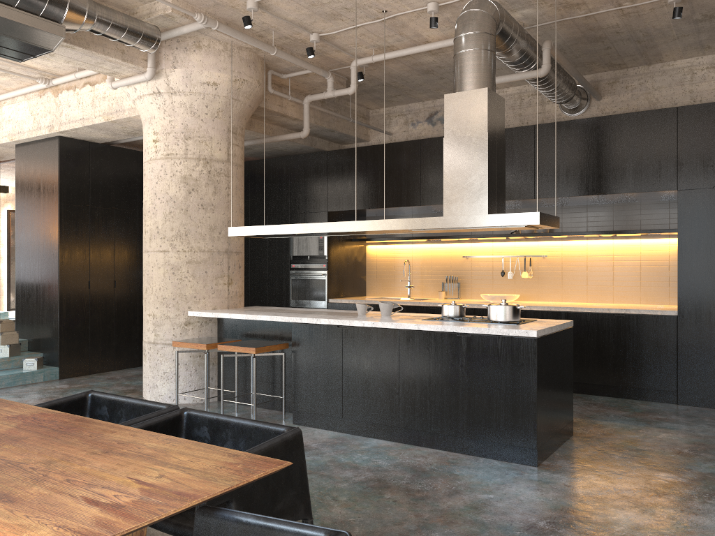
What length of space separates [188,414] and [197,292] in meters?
3.65

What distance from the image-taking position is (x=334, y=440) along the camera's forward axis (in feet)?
16.3

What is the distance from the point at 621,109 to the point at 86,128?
252 inches

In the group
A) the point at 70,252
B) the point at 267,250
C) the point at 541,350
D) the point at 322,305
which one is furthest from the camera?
the point at 267,250

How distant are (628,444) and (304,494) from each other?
335cm

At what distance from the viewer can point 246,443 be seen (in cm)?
261

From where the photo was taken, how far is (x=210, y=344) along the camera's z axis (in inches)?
220

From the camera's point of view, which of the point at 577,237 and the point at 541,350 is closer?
the point at 541,350

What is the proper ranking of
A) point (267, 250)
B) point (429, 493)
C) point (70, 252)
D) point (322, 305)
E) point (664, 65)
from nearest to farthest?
point (429, 493)
point (664, 65)
point (70, 252)
point (322, 305)
point (267, 250)

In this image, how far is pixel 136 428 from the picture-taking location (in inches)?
94.8

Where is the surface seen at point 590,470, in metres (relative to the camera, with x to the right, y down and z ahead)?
(1.59, 1.38, 4.22)

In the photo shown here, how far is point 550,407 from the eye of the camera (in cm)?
456

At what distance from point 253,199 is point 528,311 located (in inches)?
177

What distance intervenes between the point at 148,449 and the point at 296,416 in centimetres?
339

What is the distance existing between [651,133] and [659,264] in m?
1.69

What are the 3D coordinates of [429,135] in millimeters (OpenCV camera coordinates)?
(1032, -1917, 8926)

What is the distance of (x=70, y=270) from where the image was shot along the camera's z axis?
778cm

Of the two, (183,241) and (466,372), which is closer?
(466,372)

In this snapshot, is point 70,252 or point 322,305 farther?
point 322,305

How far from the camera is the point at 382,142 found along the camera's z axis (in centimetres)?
936

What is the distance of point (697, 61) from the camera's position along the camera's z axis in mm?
7074

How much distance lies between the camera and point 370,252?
9.46m

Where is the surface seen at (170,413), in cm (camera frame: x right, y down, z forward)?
(-84, 65, 279)
